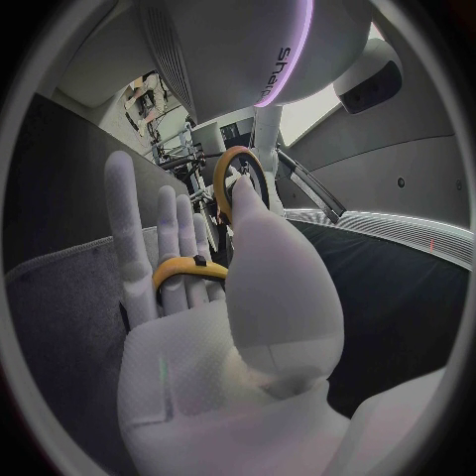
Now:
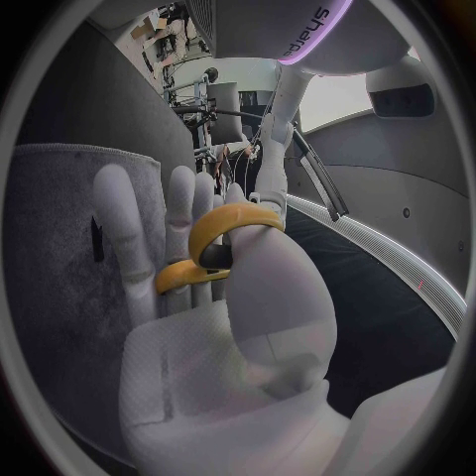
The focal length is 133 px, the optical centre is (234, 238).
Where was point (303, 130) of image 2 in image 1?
[287, 144]
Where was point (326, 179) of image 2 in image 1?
[318, 187]
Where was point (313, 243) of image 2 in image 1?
[320, 248]
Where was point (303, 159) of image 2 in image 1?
[293, 175]
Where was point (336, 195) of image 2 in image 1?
[331, 198]
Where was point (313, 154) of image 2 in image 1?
[301, 167]
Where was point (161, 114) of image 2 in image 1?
[157, 179]
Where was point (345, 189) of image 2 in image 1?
[338, 185]
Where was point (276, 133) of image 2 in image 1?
[263, 164]
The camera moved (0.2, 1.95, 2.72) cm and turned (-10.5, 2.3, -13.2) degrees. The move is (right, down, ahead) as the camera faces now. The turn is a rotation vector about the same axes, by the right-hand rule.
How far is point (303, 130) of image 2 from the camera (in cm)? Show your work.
Match in image 1: (287, 144)
Lens distortion: too large to triangulate
Estimated depth ~ 180.9 cm
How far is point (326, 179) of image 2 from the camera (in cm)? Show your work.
Match in image 1: (318, 187)
Lens distortion: too large to triangulate
Estimated depth ~ 60.5 cm
